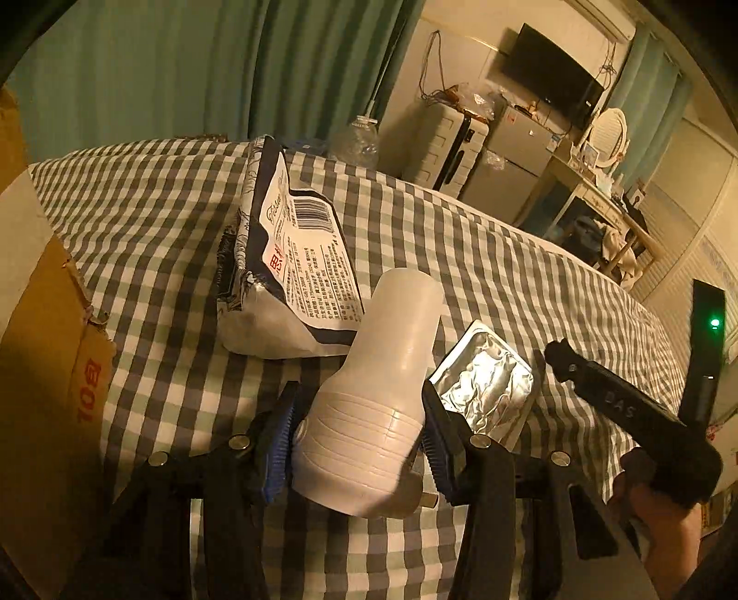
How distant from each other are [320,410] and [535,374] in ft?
0.557

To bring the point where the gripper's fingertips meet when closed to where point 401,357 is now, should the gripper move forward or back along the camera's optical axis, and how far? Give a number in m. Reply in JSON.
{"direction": "back", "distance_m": 0.033}

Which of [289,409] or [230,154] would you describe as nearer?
[289,409]

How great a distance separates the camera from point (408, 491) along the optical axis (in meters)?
0.079

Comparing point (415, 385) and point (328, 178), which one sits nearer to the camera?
point (415, 385)

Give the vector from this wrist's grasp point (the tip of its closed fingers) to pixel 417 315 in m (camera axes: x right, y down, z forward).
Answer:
(0.023, -0.034, -0.022)

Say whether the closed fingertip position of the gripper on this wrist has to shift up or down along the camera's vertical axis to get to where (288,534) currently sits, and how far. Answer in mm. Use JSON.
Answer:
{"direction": "down", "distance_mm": 61}

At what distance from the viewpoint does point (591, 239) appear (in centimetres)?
110.0

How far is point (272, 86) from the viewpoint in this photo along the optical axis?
125.4 cm

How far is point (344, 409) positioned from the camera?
0.086 meters

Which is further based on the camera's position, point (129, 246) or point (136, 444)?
point (129, 246)

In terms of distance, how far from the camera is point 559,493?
46 millimetres

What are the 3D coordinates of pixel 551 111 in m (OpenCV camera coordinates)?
(1.235, -1.293, 1.132)

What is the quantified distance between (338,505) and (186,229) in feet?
0.604

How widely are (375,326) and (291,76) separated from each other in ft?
6.089

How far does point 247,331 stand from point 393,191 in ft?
0.584

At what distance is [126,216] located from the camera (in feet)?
0.506

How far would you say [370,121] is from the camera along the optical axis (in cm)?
107.1

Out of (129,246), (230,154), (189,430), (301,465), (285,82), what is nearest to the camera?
(301,465)

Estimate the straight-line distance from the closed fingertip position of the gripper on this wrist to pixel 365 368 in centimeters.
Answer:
3.9

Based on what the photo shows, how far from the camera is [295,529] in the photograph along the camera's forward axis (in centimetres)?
9.5

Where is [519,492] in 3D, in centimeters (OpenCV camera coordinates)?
(4.6, 5.0, 5.9)

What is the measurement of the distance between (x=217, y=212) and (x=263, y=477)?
0.179 m

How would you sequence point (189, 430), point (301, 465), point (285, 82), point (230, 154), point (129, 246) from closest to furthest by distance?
point (301, 465) < point (189, 430) < point (129, 246) < point (230, 154) < point (285, 82)

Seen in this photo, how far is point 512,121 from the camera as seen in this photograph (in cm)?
102.2

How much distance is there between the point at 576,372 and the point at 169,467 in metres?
0.210

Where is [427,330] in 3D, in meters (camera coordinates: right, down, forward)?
(0.028, 0.007, 0.110)
